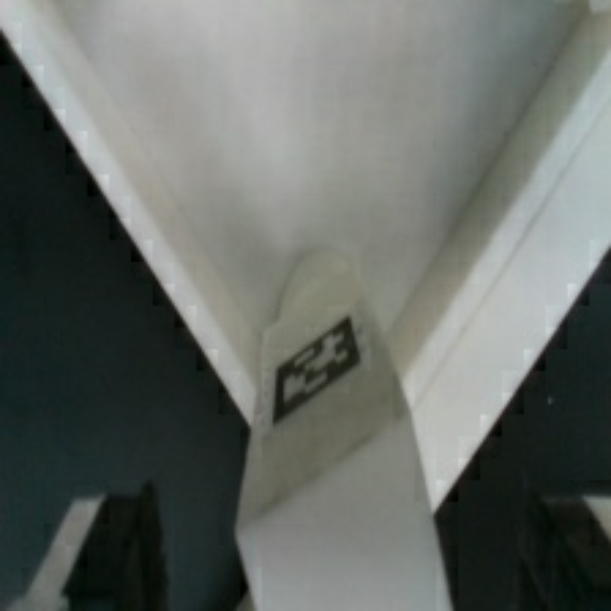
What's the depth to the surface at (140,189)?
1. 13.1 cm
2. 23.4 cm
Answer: 1
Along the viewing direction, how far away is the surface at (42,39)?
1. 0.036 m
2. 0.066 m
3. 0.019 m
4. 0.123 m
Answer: 4
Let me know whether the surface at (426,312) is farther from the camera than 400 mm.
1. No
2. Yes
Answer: 1
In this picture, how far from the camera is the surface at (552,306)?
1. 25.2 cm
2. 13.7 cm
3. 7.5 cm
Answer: 2
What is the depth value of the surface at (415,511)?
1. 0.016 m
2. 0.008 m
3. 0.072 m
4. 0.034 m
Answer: 3
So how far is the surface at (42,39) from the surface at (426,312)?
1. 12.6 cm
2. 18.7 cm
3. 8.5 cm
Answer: 1
